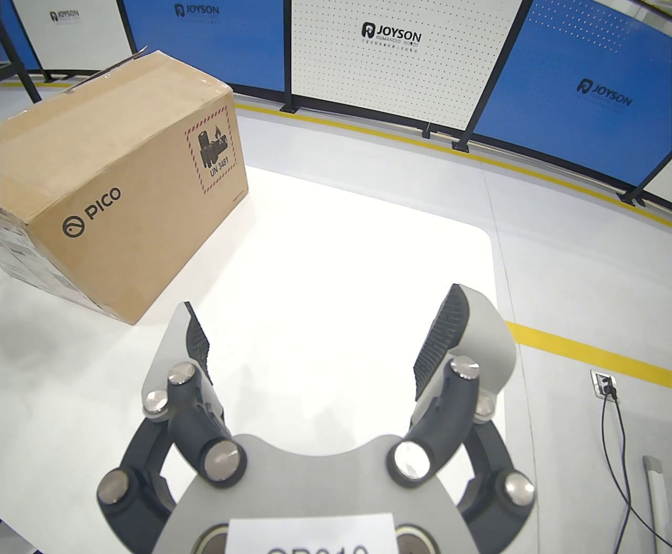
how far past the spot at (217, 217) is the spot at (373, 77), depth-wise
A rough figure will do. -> about 146 centimetres
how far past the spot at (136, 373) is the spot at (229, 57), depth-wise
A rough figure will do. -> about 172 centimetres
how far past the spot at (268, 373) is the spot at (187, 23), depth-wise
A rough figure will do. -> about 156 centimetres
